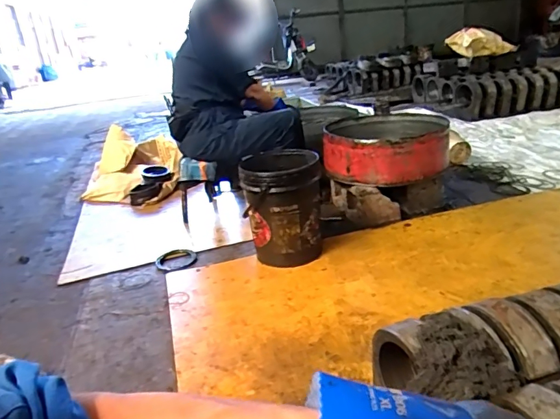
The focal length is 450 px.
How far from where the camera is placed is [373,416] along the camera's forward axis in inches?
13.11

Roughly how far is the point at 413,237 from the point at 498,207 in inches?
19.30

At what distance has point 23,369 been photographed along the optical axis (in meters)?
0.340

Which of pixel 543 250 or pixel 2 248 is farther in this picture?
pixel 2 248

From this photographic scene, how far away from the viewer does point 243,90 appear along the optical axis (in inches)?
87.98

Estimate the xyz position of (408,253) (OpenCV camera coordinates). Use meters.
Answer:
(0.504, 0.174, 1.760)

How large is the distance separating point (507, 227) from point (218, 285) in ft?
4.001

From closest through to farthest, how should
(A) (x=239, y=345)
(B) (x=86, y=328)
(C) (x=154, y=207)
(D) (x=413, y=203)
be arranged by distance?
(A) (x=239, y=345)
(B) (x=86, y=328)
(D) (x=413, y=203)
(C) (x=154, y=207)

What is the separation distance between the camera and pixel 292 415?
34.7cm

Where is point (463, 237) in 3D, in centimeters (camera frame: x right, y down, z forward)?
(74.9, 11.2, 182.7)

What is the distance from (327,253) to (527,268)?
0.723 metres

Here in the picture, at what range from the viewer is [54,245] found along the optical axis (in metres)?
2.300

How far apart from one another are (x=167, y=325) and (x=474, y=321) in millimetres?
966

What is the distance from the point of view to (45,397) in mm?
318

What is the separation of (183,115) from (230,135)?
257 mm

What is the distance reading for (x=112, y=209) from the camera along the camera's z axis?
2.743 metres

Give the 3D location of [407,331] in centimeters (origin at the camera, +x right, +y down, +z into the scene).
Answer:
(26.5, 25.2, 93.0)

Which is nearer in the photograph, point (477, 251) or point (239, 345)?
point (239, 345)

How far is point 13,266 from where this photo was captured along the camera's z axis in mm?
2112

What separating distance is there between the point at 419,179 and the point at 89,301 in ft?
4.641

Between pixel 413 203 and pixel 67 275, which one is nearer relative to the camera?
pixel 67 275

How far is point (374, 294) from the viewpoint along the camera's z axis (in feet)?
4.975

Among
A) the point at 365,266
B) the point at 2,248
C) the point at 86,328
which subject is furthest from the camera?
the point at 2,248
